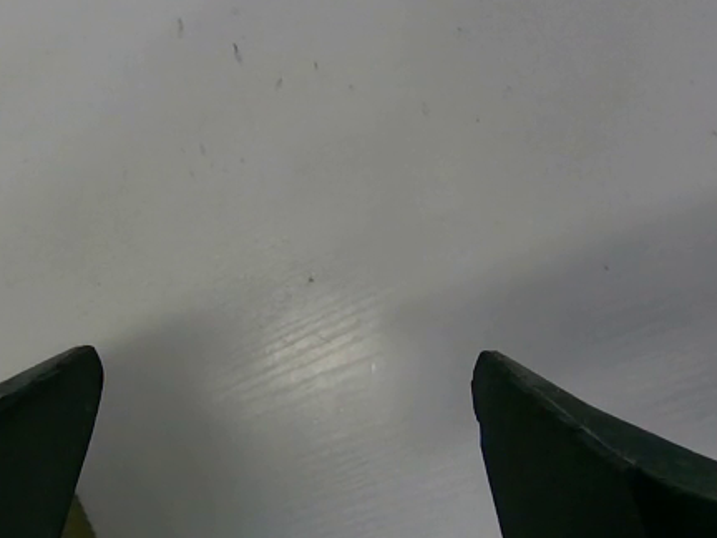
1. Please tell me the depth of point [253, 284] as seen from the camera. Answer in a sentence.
From the viewpoint of this photo, point [253, 284] is 0.317 meters away.
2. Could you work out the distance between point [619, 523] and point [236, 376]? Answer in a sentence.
The straight-line distance between point [619, 523] and point [236, 376] is 0.255 meters.
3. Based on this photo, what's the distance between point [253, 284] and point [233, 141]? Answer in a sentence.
distance from point [253, 284] to point [233, 141] is roughly 0.072 meters
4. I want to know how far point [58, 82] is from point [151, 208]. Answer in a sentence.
The distance from point [58, 82] to point [151, 208] is 0.092 meters.
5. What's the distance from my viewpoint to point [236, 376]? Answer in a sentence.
The depth of point [236, 376] is 0.317 meters.
